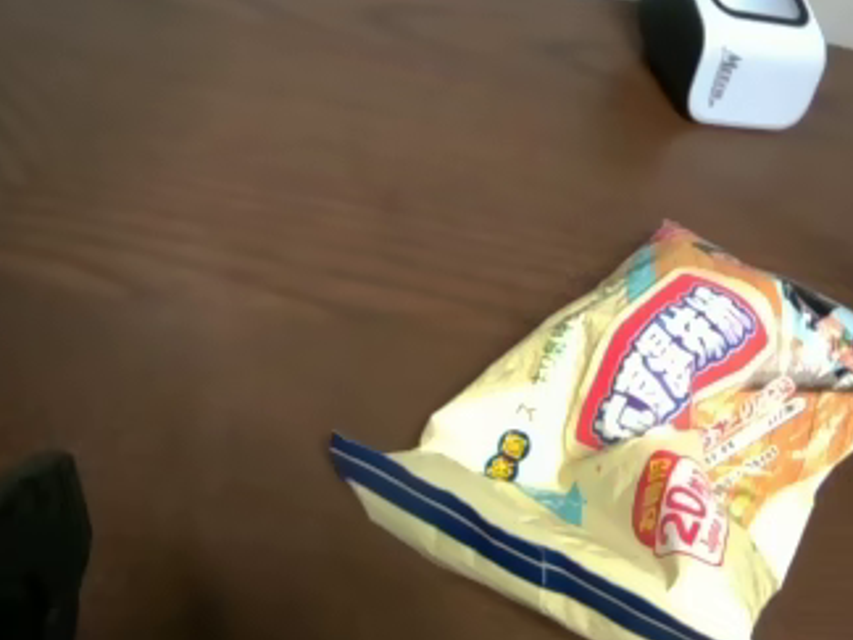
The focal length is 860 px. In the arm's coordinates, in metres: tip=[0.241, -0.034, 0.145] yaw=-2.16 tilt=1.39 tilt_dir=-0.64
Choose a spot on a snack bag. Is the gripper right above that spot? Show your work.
Snack bag: at (606, 483)
Going straight down, the gripper lands: below the picture
Offset right in the picture: about 0.071 m
Offset up in the picture: about 0.097 m
Picture right, in the arm's axes = (cos(yaw), sin(yaw)) = (cos(-2.16), sin(-2.16)) = (-0.556, -0.831)
Picture up, in the arm's axes = (-sin(yaw), cos(yaw)) = (0.831, -0.556)
Move = offset right * picture right + offset up * picture up = 0.071 * (-0.556, -0.831) + 0.097 * (0.831, -0.556) = (0.041, -0.113) m
New position = tip + move = (0.241, -0.034) + (0.041, -0.113) = (0.282, -0.147) m
Length of the move = sqrt(0.041^2 + (-0.113)^2) = 0.120 m
Lined up (within 0.02 m)? 0.120 >= 0.02, so no
